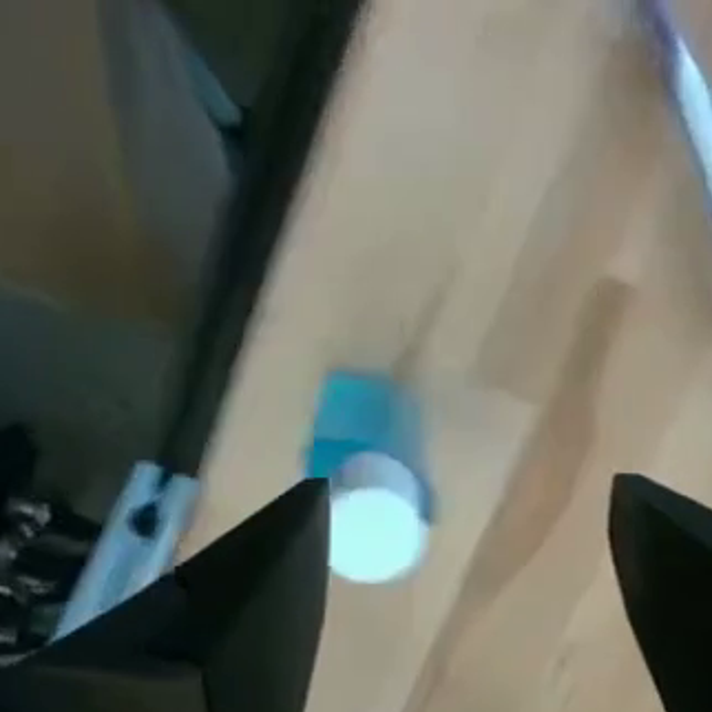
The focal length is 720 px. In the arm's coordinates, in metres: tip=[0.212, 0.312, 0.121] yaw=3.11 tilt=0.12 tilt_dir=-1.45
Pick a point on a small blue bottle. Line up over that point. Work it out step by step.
Small blue bottle: at (365, 480)
Where the gripper would land: (456, 356)
Offset right in the image ≈ -0.022 m
Offset up in the image ≈ -0.010 m
Image right, in the arm's axes = (cos(yaw), sin(yaw)) = (cos(3.11), sin(3.11)) = (-1.000, 0.032)
Image up, in the arm's axes = (-sin(yaw), cos(yaw)) = (-0.032, -1.000)
Move = offset right * image right + offset up * image up = -0.022 * (-1.000, 0.032) + (-0.010) * (-0.032, -1.000) = (0.022, 0.009) m
Goal = tip + move = (0.212, 0.312) + (0.022, 0.009) = (0.234, 0.321) m
Distance to move = sqrt(0.022^2 + 0.009^2) = 0.024 m
Already lined up (within 0.02 m)? 0.024 >= 0.02, so no
